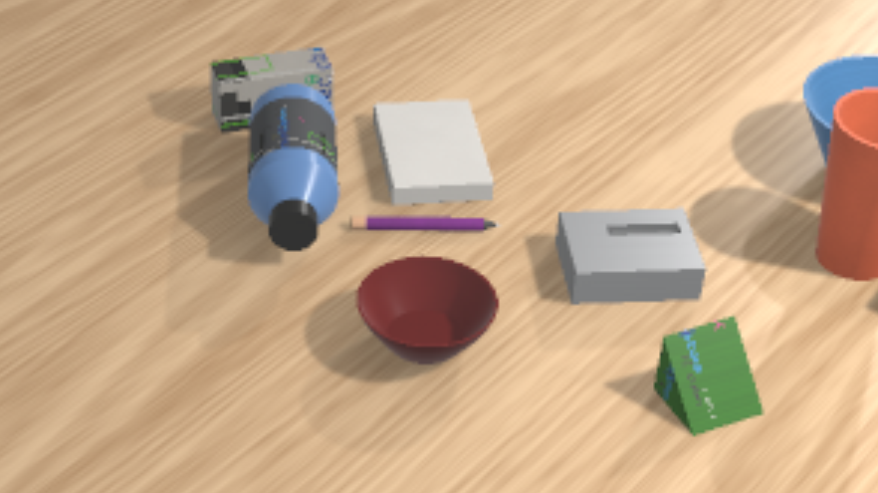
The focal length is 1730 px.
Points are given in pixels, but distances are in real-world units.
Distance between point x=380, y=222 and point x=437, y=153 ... 7.6 centimeters
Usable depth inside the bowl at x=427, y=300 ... 2.7 centimeters
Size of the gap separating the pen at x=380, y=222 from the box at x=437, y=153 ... 2.0 centimeters
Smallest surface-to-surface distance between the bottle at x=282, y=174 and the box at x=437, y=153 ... 3.2 centimeters
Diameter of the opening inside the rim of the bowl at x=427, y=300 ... 7.8 centimeters
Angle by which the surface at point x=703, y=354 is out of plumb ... 47 deg
